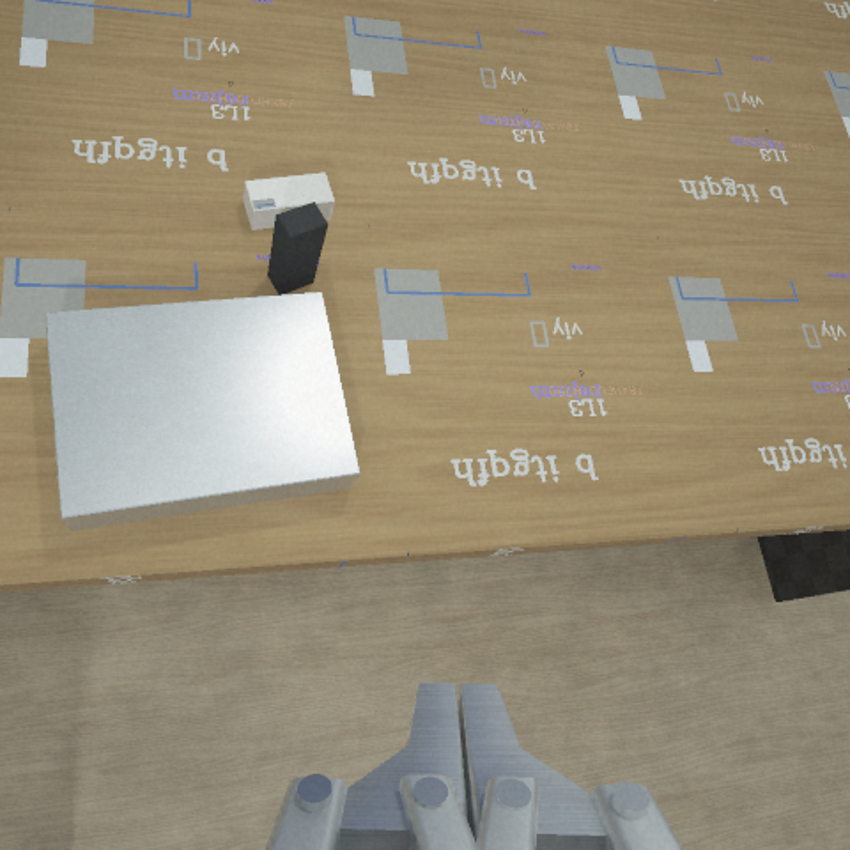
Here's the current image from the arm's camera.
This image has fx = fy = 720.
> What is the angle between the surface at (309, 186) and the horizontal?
Approx. 0°.
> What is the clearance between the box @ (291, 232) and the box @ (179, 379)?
Approx. 18 millimeters.
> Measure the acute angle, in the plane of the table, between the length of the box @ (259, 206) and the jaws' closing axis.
Approx. 19°.
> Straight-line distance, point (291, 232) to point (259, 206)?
Approx. 72 millimeters.
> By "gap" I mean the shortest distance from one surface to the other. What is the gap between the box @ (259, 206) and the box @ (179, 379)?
Approx. 71 millimeters.
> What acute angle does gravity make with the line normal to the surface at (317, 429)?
Approx. 0°.
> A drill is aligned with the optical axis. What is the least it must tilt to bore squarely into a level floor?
Approx. 26°.
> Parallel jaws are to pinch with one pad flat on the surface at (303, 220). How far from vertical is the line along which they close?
Approx. 1°.
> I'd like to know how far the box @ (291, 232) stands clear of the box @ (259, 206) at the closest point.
Approx. 31 millimeters.
